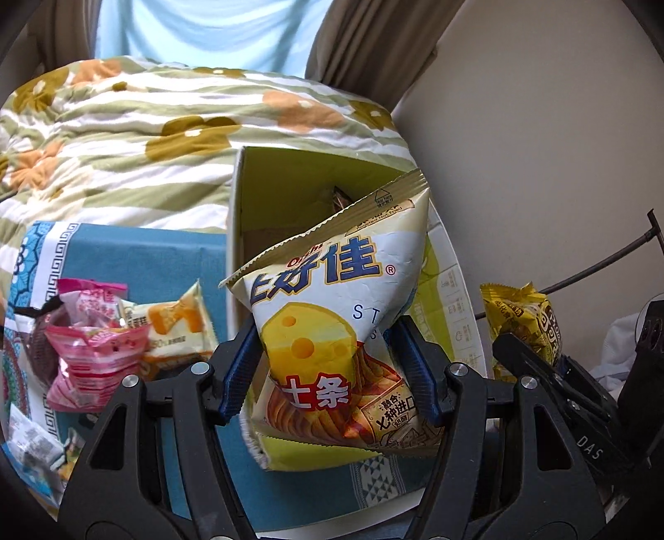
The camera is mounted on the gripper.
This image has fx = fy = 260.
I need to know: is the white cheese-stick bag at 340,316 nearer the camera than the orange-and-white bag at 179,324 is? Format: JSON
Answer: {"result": true}
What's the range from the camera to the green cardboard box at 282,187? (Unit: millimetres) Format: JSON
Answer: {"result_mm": 317}
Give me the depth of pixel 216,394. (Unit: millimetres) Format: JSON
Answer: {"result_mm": 66}
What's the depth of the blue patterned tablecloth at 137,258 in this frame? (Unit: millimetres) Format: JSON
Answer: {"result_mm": 277}
